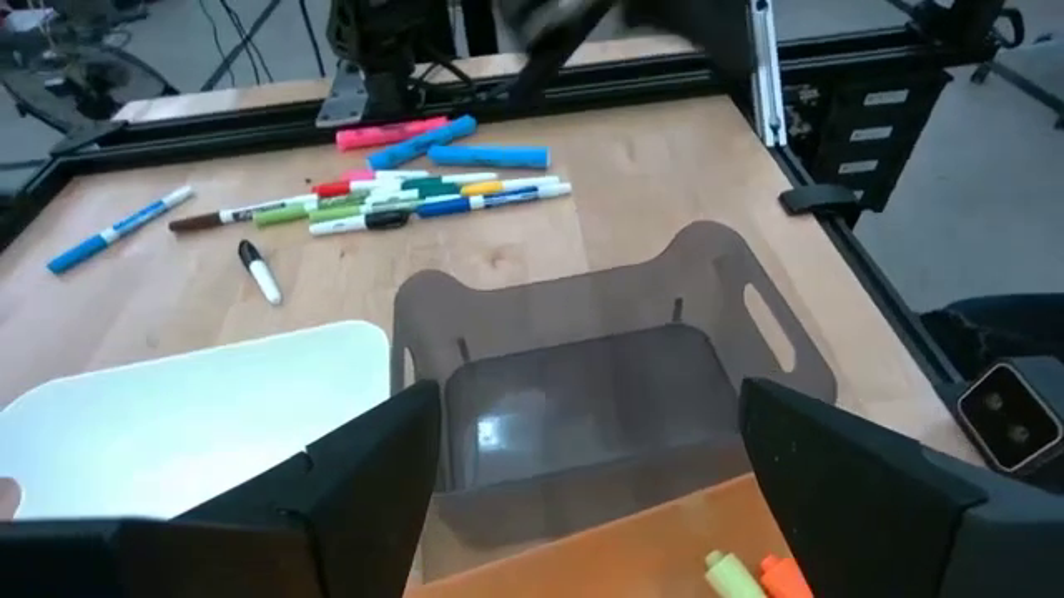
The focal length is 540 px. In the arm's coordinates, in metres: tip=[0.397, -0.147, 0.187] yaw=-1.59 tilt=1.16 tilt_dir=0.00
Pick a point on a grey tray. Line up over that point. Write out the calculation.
Grey tray: pixel (581, 391)
Where the gripper would land: below the picture
Gap right in the picture ≈ 0.007 m
Gap up in the picture ≈ 0.138 m
Picture right, in the arm's axes = (cos(yaw), sin(yaw)) = (cos(-1.59), sin(-1.59)) = (-0.019, -1.000)
Picture up, in the arm's axes = (-sin(yaw), cos(yaw)) = (1.000, -0.019)
Move = gap right × picture right + gap up × picture up = 0.007 × (-0.019, -1.000) + 0.138 × (1.000, -0.019) = (0.138, -0.010) m
Goal = tip + move = (0.397, -0.147) + (0.138, -0.010) = (0.535, -0.157) m
Distance to move = √(0.138² + (-0.010)²) = 0.138 m
Lined up before moving (within 0.02 m)? 0.138 ≥ 0.02, so no
